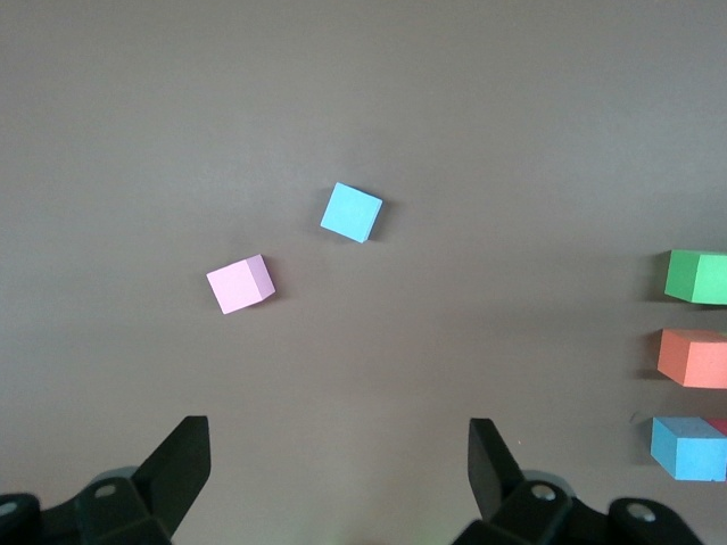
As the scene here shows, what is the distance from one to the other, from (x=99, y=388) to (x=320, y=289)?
407 millimetres

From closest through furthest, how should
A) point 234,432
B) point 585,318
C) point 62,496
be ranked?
point 585,318 < point 234,432 < point 62,496

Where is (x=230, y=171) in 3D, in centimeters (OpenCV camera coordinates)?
(-19.1, -14.5, 63.5)

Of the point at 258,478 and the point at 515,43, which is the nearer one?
the point at 515,43

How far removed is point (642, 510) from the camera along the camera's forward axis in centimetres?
9.4

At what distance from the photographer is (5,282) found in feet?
2.31

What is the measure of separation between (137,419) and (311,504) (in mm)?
315

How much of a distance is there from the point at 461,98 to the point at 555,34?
0.14 meters

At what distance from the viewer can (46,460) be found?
74.5 cm

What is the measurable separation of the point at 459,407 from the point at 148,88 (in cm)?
64.6

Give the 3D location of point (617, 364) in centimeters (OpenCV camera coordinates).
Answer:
(35.7, 13.0, 61.3)

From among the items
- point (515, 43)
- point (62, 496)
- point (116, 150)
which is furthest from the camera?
point (62, 496)

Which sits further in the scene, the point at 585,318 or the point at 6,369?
the point at 6,369

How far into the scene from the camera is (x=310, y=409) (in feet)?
2.22

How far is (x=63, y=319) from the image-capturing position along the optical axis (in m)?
0.70

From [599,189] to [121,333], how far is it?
0.73m

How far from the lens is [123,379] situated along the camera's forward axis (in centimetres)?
70.6

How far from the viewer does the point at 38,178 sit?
2.199 ft

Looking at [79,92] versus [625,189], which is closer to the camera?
[625,189]

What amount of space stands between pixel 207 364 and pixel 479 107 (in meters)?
0.55

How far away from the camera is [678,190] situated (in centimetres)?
57.0

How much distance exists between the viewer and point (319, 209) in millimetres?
628

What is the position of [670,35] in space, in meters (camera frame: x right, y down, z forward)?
(0.382, -0.295, 0.545)
